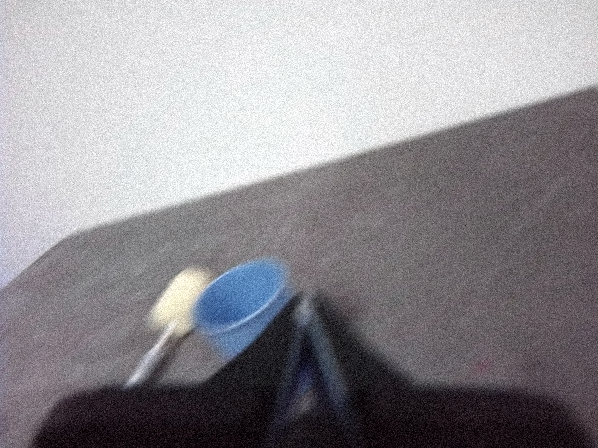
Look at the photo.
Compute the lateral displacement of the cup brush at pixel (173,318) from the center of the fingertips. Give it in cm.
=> Left: 15.7 cm.
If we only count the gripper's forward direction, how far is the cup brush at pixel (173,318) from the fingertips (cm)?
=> 31.2 cm.
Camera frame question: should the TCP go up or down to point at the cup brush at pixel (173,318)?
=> Down.
